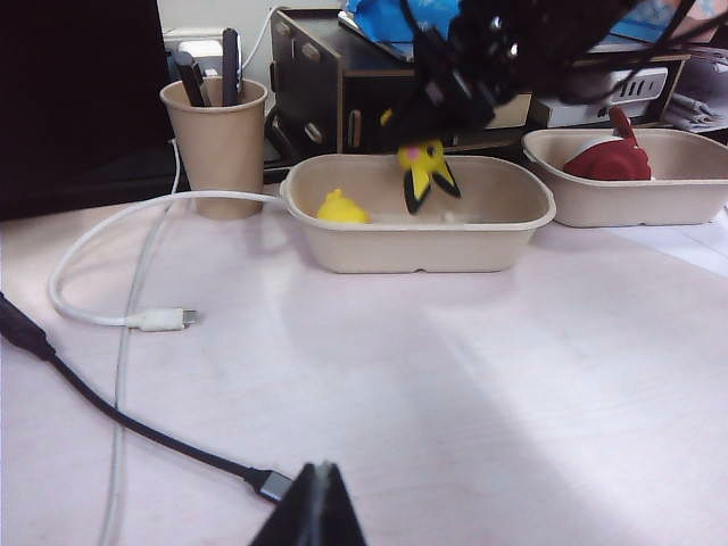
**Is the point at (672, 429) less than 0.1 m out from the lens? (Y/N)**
N

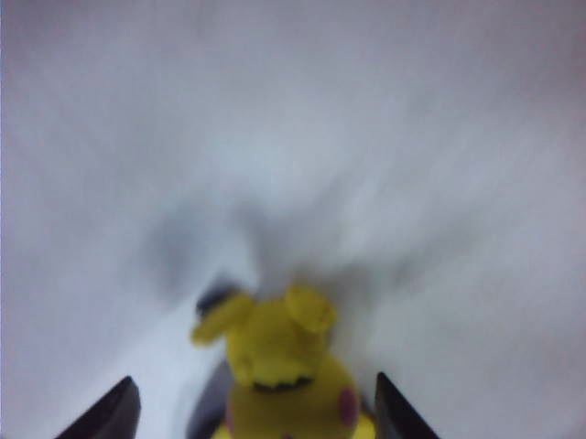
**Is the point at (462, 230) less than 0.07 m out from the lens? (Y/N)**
N

